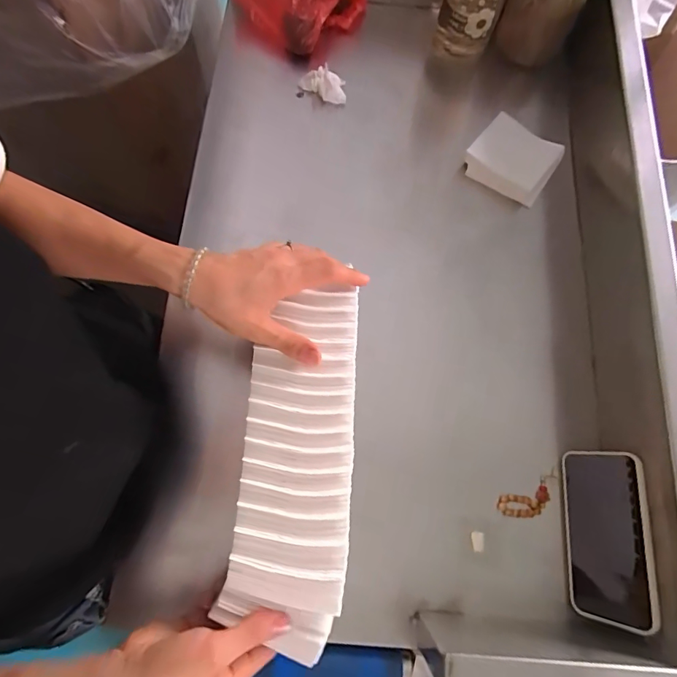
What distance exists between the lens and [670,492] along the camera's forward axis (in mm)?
398

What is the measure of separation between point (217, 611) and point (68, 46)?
3.132 ft

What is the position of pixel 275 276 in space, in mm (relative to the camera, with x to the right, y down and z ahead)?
(-55, -54, 375)

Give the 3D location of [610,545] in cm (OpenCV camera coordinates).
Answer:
(38.9, 29.6, 61.9)

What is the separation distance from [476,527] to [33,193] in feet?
1.735

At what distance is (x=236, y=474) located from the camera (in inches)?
28.40

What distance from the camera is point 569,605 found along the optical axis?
0.425 metres

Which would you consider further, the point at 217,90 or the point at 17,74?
the point at 17,74

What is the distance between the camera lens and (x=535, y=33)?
1.898ft

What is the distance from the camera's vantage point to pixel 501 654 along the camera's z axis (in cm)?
33.5

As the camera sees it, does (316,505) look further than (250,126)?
No

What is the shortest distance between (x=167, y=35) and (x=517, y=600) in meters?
1.121

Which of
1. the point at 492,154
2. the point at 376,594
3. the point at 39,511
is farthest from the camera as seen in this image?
the point at 492,154

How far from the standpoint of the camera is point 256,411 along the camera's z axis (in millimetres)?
383

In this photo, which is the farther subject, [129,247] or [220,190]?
[220,190]

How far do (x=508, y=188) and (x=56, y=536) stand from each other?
577 mm

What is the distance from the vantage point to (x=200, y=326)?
0.552 metres

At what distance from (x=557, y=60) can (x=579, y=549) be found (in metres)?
0.704

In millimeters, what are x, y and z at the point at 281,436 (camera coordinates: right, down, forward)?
(-50, 86, 379)

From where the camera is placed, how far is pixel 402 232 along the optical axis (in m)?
0.594

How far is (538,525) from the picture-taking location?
44.6 cm

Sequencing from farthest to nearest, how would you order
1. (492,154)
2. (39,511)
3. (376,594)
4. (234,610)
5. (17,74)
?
(17,74), (492,154), (376,594), (234,610), (39,511)

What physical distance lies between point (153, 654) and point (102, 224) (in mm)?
343
